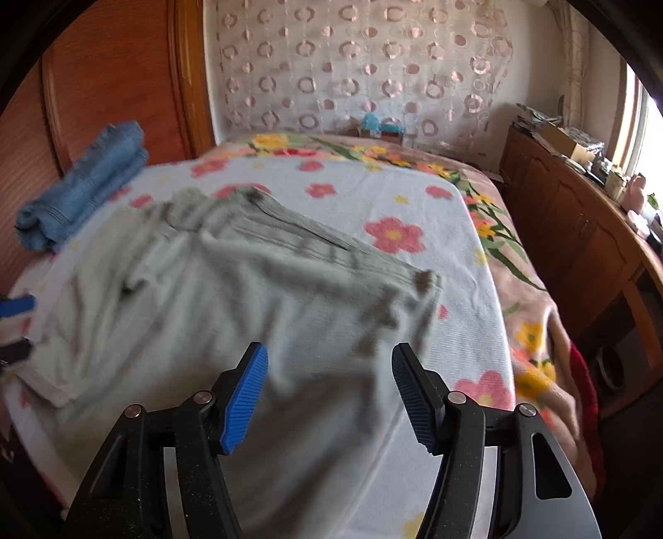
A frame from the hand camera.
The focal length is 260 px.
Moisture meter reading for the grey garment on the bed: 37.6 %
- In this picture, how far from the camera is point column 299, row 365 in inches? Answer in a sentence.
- Its depth is about 5.8 inches.
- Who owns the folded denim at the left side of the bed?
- Can't tell from the photo.
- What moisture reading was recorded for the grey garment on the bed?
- The recorded moisture reading for the grey garment is 37.6 %.
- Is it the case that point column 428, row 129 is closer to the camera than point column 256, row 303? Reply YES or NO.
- NO.
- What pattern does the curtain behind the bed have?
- Rings and dots.
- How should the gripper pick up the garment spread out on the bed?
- Pinch it gently by an edge or corner and lift slowly so the fabric doesn't bunch up or drag the sheet along.
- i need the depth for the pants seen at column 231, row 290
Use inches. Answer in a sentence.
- That's 7.1 inches.
